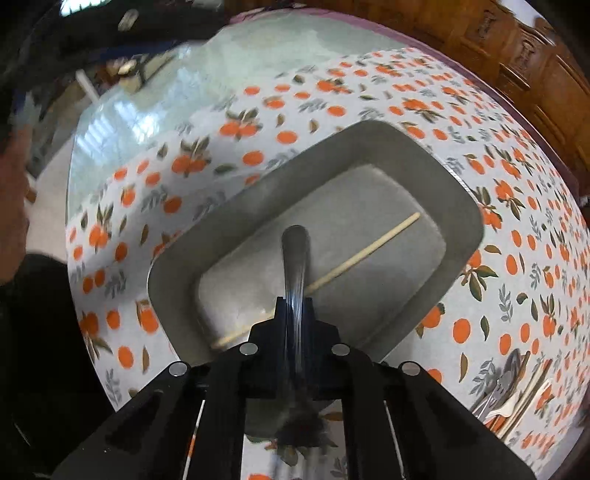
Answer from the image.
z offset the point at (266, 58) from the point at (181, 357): 0.204 m
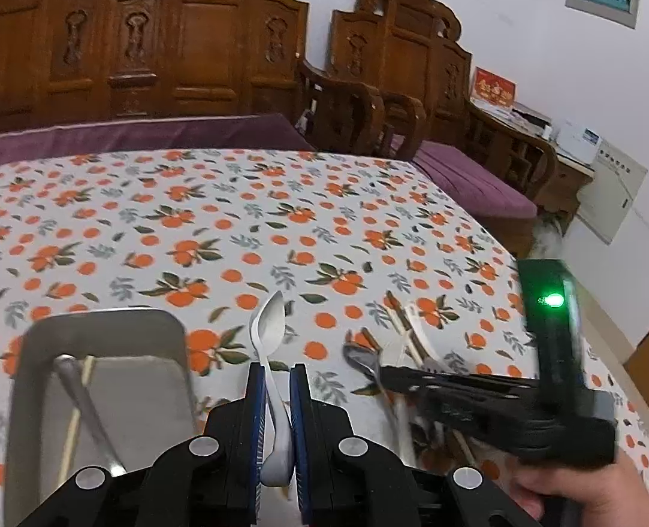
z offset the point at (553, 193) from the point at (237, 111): 0.258 m
